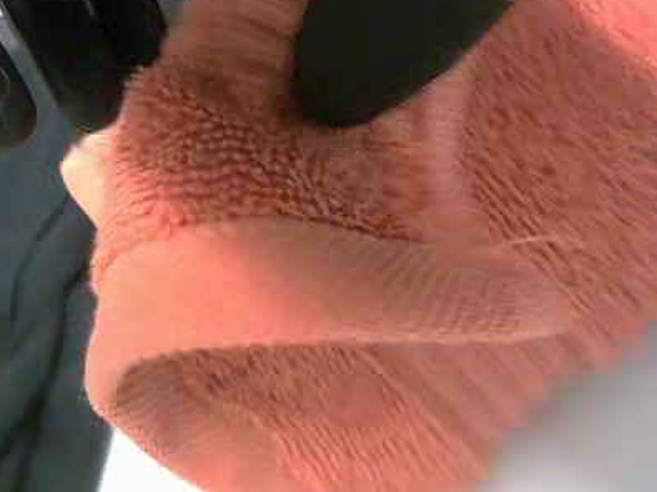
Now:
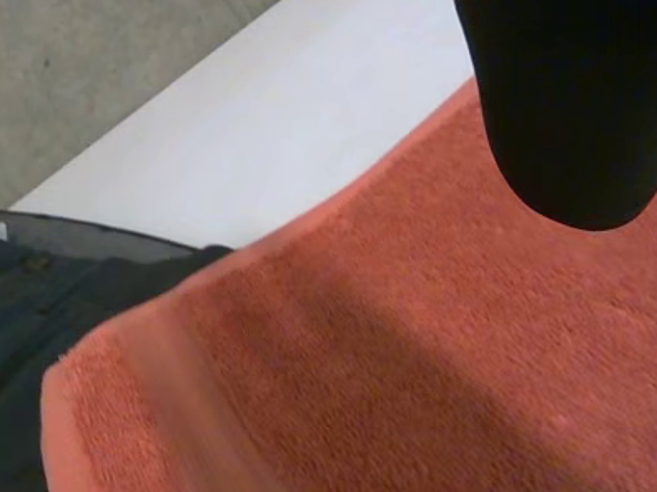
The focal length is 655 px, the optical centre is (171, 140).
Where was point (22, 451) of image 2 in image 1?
[26, 194]
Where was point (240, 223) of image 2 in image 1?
out of view
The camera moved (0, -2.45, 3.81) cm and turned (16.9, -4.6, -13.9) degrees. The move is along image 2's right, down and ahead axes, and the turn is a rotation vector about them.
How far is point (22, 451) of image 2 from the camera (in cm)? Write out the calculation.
In image 1: (26, 194)
Lens distortion: small
Corrected for the turn = (26, 194) rotated by (-16.9, 4.6, 13.9) degrees = (40, 362)
Parallax in y = 362 - 451 = -89 px
Pixels from centre = 362 - 140 = 222 px
Depth = (focal length * move down - pixels from centre * move ahead) / parallax = (655 * (-2.45) - 222 * 3.81) / (-89) = (-1604.75 - 845.82) / (-89) = -2450.57 / (-89) = 27.5 cm
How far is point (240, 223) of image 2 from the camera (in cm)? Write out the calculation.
In image 1: out of view, so can't triangulate
Depth ~ 38.1 cm
